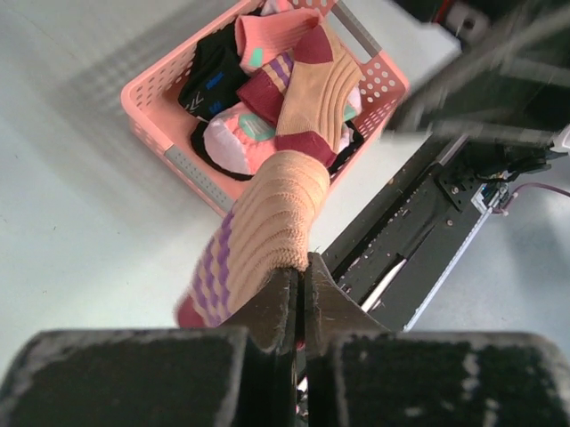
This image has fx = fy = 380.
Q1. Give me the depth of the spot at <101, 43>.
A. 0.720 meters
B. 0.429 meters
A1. B

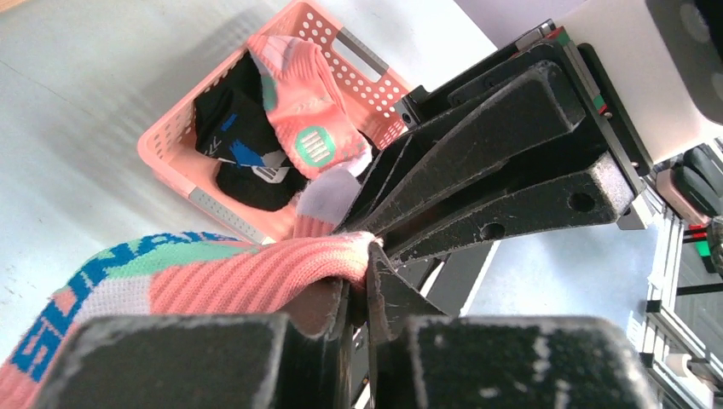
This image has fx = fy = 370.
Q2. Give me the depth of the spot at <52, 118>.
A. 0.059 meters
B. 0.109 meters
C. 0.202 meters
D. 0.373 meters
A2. D

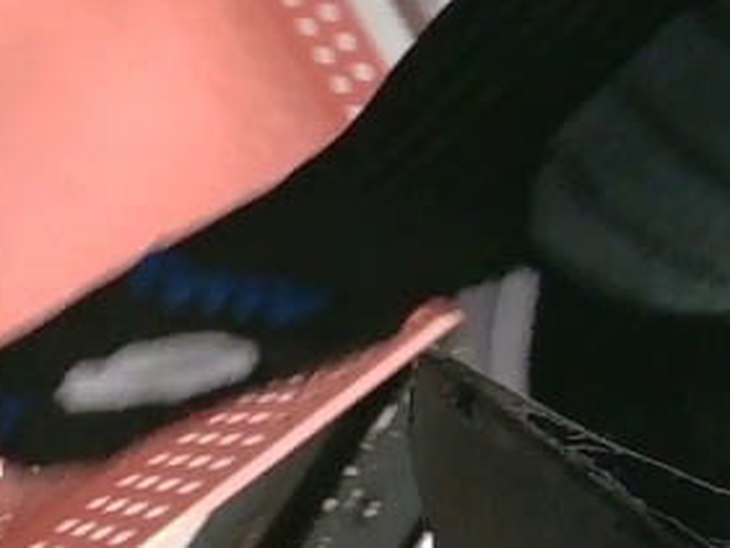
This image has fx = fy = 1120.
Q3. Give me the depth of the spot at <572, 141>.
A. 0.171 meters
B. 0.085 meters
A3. A

